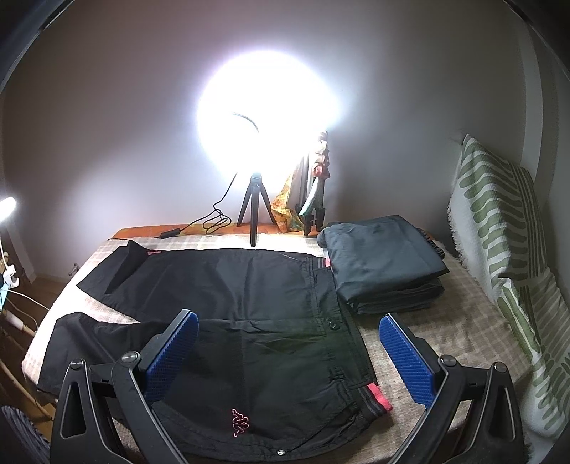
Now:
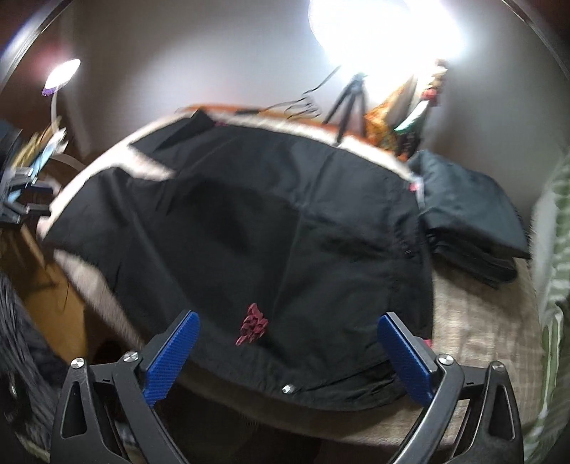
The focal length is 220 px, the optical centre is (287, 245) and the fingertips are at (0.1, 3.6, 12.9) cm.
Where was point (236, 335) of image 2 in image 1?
[232, 431]
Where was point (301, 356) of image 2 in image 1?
[280, 430]
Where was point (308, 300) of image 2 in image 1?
[269, 393]
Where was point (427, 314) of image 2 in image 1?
[365, 364]
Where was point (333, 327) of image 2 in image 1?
[293, 404]
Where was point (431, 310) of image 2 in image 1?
[368, 359]
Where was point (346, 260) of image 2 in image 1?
[286, 354]
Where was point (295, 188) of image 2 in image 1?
[230, 307]
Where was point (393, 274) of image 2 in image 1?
[326, 349]
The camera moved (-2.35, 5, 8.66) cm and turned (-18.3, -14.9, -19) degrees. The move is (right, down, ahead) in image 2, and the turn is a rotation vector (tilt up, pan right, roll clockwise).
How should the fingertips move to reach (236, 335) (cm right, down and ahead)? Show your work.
Match in image 1: (232, 431)
Lens distortion: too large to triangulate
Estimated depth ≈ 18.3 cm
Right of the camera ≈ -4.5 cm
Down from the camera ≈ 8.1 cm
Offset = (right, down, depth) - fingertips = (-4.5, 8.1, 18.3) - (0.1, 3.6, 12.9) = (-4.6, 4.5, 5.4) cm
Between the fingers? no
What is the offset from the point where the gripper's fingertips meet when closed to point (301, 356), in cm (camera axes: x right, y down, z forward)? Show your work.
Match in image 1: (280, 430)
Lens distortion: too large to triangulate
Estimated depth ≈ 17.8 cm
Right of the camera ≈ 1.3 cm
Down from the camera ≈ 9.8 cm
Offset = (right, down, depth) - fingertips = (1.3, 9.8, 17.8) - (0.1, 3.6, 12.9) = (1.2, 6.2, 4.9) cm
Between the fingers? no
